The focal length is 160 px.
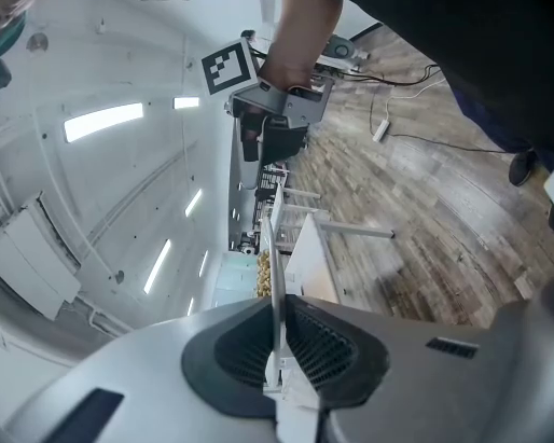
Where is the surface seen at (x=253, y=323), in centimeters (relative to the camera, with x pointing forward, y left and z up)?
(8.1, 1.3, -5.7)

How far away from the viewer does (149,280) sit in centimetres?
234.5

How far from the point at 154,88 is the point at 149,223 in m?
2.994

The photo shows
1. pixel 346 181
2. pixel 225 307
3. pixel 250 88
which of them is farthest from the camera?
pixel 346 181

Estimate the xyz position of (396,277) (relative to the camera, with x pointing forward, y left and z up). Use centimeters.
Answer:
(105.9, -91.8, -43.6)

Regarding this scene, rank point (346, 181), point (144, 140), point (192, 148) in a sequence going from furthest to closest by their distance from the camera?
1. point (192, 148)
2. point (144, 140)
3. point (346, 181)

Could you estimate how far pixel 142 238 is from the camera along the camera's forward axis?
3135 mm

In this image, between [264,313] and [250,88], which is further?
[250,88]

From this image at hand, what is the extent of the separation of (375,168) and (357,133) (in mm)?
658

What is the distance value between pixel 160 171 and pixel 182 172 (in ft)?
4.660

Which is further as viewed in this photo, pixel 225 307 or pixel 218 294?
pixel 218 294

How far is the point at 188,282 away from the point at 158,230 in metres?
2.545

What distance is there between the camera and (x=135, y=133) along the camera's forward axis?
7.159 feet

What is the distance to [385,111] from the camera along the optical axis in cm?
125.3

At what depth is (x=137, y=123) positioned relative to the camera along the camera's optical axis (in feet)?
7.077

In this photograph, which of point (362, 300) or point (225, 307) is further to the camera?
point (362, 300)

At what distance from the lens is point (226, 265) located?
5513 millimetres

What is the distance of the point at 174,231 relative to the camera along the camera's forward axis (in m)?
4.579

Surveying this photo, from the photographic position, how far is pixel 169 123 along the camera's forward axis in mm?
3140

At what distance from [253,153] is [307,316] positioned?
0.195 m

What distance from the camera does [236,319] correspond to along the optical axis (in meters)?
0.074

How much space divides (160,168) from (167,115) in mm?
1278

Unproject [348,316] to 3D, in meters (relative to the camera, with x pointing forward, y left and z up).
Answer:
(0.073, -0.037, -0.049)
